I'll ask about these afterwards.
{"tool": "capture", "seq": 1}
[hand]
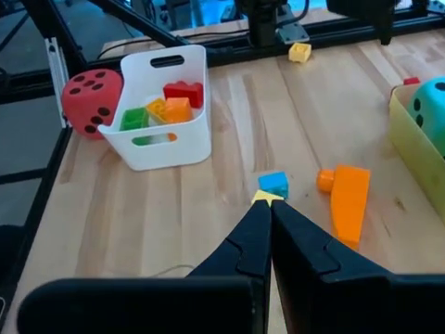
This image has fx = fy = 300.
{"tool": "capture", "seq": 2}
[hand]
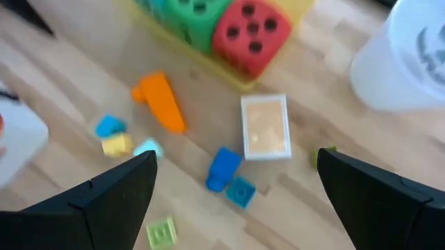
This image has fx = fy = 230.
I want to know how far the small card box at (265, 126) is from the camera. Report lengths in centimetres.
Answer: roughly 32.3 cm
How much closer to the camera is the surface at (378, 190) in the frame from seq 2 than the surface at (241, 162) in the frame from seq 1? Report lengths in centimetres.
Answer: 34.5 cm
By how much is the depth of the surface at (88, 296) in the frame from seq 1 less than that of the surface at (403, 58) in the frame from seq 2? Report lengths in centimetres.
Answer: 21.0 cm
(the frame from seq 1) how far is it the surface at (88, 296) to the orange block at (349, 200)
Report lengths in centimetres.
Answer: roughly 32.0 cm
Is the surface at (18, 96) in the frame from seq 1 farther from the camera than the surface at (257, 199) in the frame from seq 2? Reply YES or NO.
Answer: YES
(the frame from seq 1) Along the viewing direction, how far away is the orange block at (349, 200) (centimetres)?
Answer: roughly 31.6 cm
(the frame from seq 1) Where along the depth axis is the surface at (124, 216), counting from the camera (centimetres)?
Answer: roughly 39.0 cm
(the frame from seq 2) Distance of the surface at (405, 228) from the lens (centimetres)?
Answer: roughly 6.5 cm
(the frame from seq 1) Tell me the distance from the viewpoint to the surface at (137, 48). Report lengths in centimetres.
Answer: roughly 66.3 cm
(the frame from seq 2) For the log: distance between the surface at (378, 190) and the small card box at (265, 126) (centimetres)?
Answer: roughly 25.0 cm
